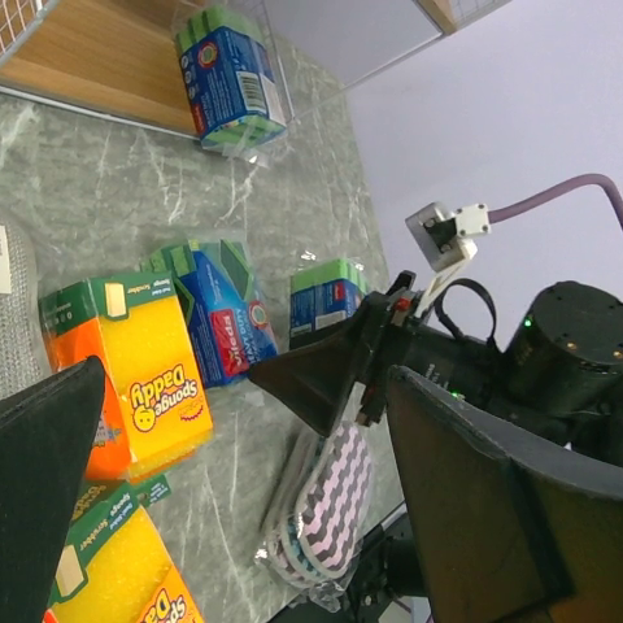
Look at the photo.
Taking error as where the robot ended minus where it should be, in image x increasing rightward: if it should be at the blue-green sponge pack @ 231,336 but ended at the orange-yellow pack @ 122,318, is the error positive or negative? negative
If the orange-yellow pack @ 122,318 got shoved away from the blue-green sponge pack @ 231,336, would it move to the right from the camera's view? no
